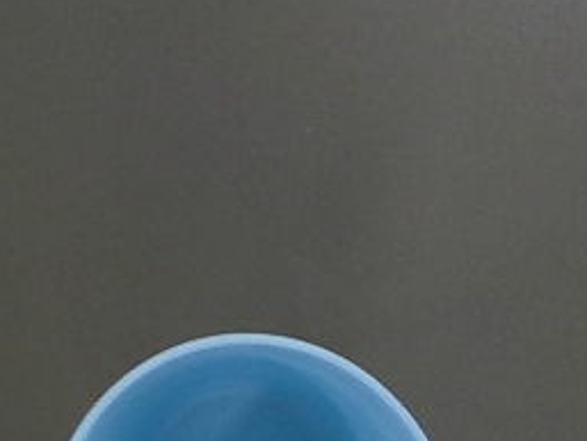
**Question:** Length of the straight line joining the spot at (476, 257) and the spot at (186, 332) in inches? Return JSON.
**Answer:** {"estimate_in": 3.2}

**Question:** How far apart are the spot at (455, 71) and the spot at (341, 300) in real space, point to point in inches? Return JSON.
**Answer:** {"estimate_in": 2.8}

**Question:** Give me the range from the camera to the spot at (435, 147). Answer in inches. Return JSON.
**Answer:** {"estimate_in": 11.6}

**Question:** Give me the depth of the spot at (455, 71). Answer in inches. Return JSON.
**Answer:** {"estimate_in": 11.7}

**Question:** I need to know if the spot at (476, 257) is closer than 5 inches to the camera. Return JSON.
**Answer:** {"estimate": false}

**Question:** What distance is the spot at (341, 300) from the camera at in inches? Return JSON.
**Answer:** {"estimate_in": 11.4}

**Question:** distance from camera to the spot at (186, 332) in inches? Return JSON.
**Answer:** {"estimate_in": 11.2}

